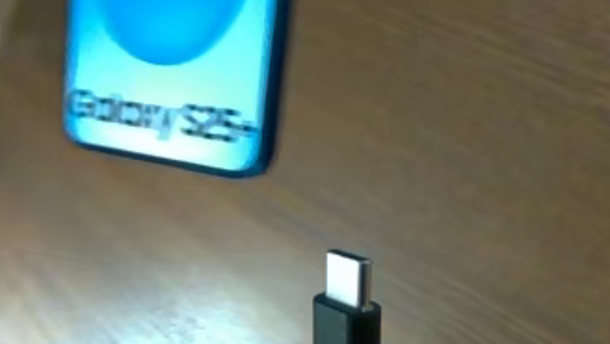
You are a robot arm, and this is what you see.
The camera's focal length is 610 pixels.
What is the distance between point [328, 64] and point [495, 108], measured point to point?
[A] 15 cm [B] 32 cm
[A] 15 cm
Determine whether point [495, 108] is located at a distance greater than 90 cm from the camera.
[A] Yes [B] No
[B] No
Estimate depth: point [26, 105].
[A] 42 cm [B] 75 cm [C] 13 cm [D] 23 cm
[B] 75 cm
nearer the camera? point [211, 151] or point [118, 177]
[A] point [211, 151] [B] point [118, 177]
[A] point [211, 151]
